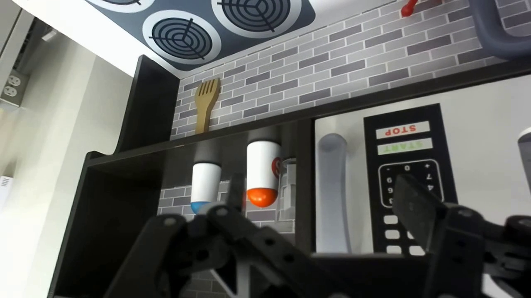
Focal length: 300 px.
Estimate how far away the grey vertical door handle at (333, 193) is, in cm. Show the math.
True size ≈ 2.0 cm
Endpoints: (315, 193), (345, 193)
Size in the image = 345 − 315 = 30 px
Distance = focal length × true size / size in the image = 300 × 2.0 / 30 = 20.0 cm
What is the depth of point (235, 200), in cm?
12.9
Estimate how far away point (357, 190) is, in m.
0.20
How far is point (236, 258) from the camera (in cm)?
10.0
